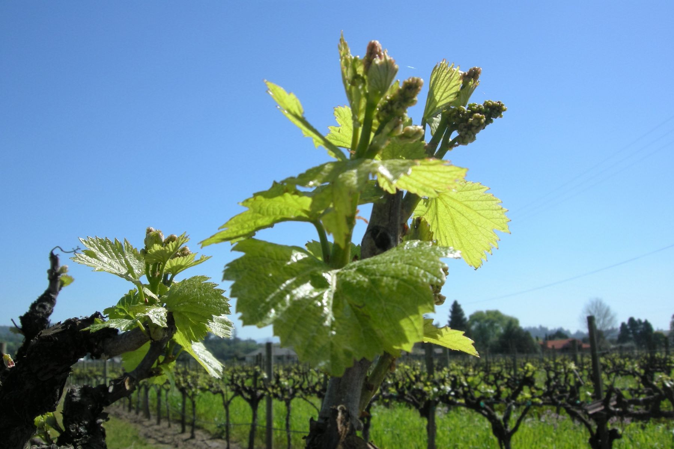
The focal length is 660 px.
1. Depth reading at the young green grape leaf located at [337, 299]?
~0.289 meters.
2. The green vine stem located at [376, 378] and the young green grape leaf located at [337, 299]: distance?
~0.039 meters.
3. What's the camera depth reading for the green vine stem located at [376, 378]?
~0.291 meters.
